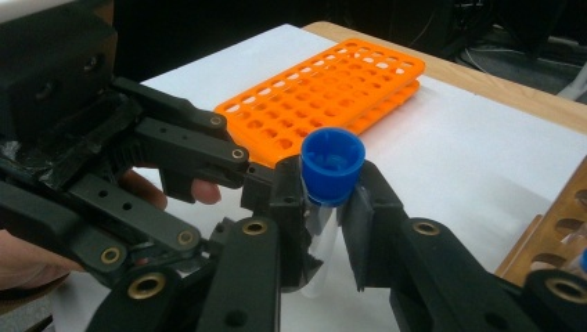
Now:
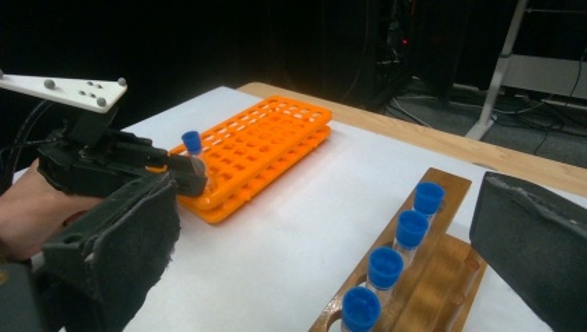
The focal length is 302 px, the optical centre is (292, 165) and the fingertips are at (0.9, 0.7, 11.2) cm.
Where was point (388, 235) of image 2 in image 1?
[542, 244]
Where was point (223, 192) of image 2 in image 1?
[298, 152]
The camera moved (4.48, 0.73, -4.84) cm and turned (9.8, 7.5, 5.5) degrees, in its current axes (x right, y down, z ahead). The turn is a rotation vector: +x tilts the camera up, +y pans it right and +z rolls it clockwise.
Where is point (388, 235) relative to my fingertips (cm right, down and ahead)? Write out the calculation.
Same point in image 1: (542, 244)
Lens distortion: small
Without the rotation = (542, 244) rotated by (-9.8, -7.5, -5.5) degrees = (500, 270)
Shift in x = 500 - 388 = 112 px
Pixels from centre = 500 - 292 = 208 px
Depth = (focal length · move right - pixels from centre · move ahead) / shift = (302 · 4.48 - 208 · (-4.84)) / 112 = (1352.96 - (-1006.72)) / 112 = 2359.68 / 112 = 21.1 cm
Right of the camera = (x - centre x) · depth / focal length = (388 - 292) · 21.1 / 302 = 6.7 cm
Down from the camera = (y - centre y) · depth / focal length = (235 - 165) · 21.1 / 302 = 4.9 cm
From the fingertips = (right, down, depth) - fingertips = (6.7, 4.9, 21.1) - (0.9, 0.7, 11.2) = (5.8, 4.2, 9.9) cm
Between the fingers? no
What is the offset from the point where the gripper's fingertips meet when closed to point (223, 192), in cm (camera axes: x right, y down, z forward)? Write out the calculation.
Same point in image 1: (298, 152)
Lens distortion: small
Without the rotation = (298, 152) rotated by (-9.8, -7.5, -5.5) degrees = (259, 205)
Shift in x = 259 - 223 = 36 px
Pixels from centre = 259 - 292 = -33 px
Depth = (focal length · move right - pixels from centre · move ahead) / shift = (302 · 4.48 - (-33) · (-4.84)) / 36 = (1352.96 - 159.72) / 36 = 1193.24 / 36 = 33.1 cm
Right of the camera = (x - centre x) · depth / focal length = (223 - 292) · 33.1 / 302 = -7.6 cm
Down from the camera = (y - centre y) · depth / focal length = (192 - 165) · 33.1 / 302 = 3.0 cm
From the fingertips = (right, down, depth) - fingertips = (-7.6, 3.0, 33.1) - (0.9, 0.7, 11.2) = (-8.5, 2.3, 21.9) cm
Between the fingers? no
